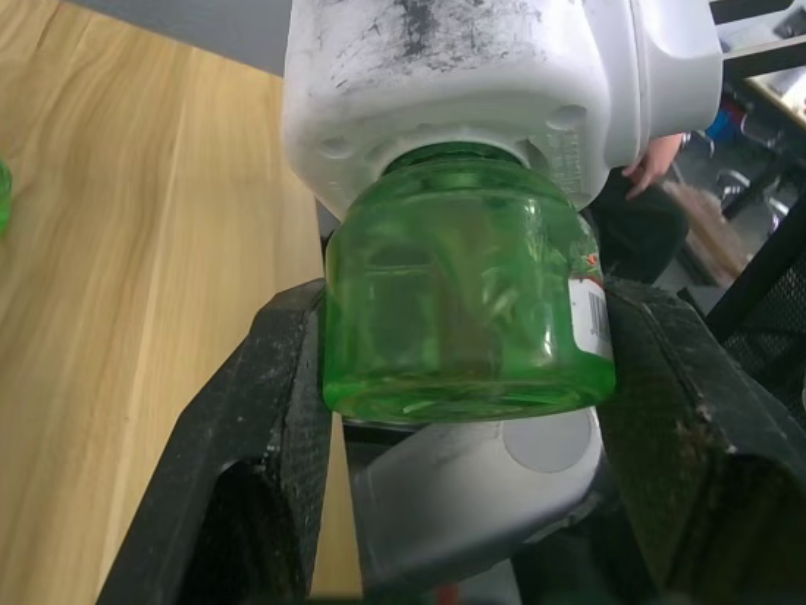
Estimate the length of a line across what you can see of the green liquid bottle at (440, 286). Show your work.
Physical span ≈ 3.7 cm
Endpoints: (326, 291), (598, 280)
Span in the image = √((598 − 326)² + (291 − 280)²) = 272 px
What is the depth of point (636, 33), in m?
0.089
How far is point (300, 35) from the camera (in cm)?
8.8
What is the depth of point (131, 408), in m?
0.240
